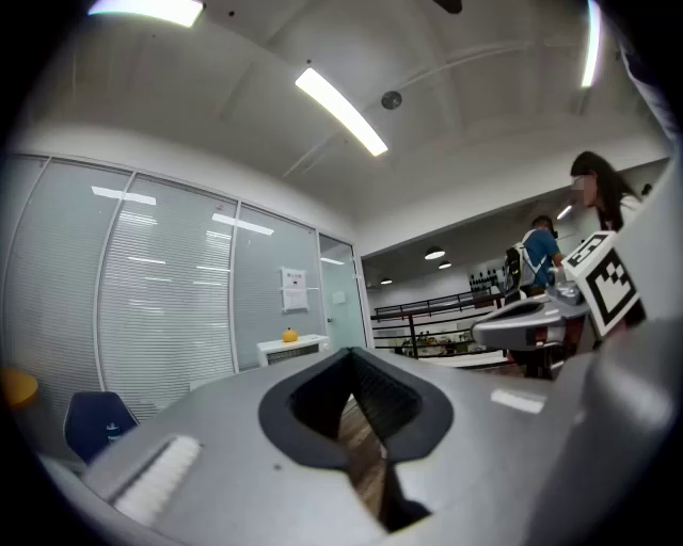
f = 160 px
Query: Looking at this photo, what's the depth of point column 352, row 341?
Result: 234.2 cm, roughly.
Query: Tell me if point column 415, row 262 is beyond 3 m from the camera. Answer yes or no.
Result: Yes
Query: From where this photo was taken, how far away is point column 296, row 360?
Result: It's about 8.3 cm away.
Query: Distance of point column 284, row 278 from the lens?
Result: Estimated at 165.9 cm.
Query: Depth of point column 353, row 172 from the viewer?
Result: 273.9 cm from the camera.
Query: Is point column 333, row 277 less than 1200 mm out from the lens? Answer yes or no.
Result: No
